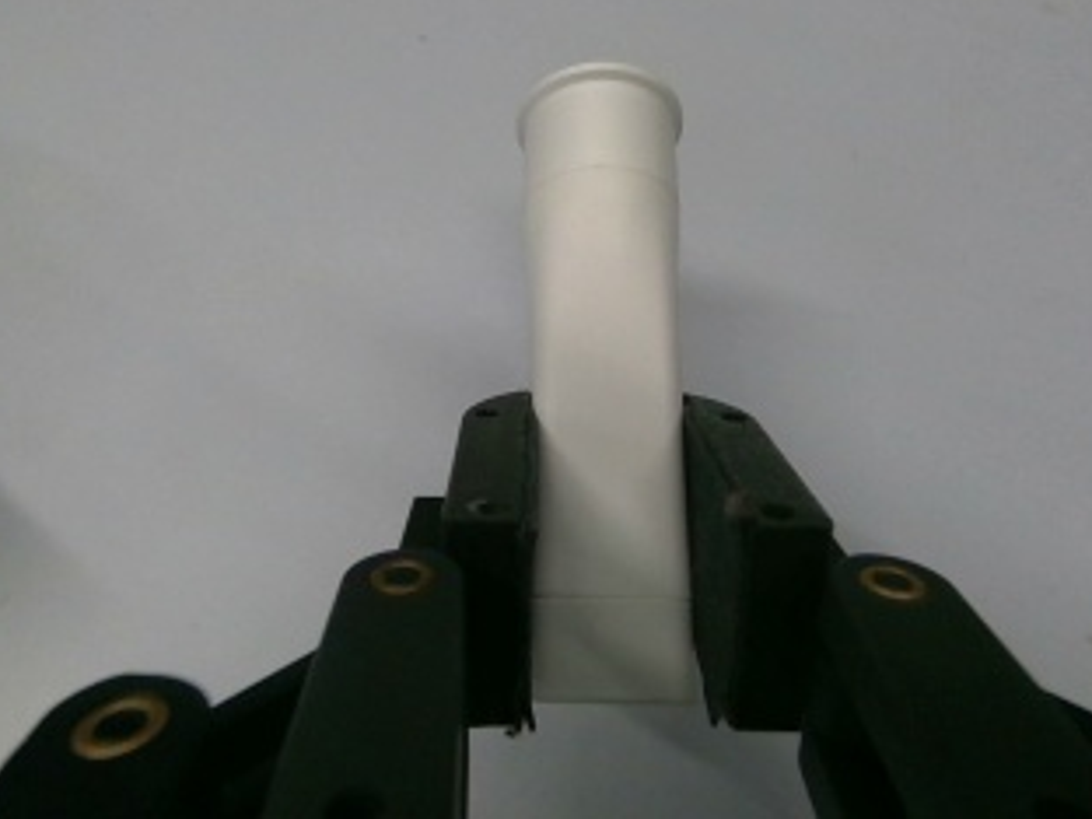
open gripper how much for the white cylindrical tube? A rough figure will do.
=> 2 cm.
What depth does the camera see the white cylindrical tube at? A rough figure will do.
=> 11 cm.
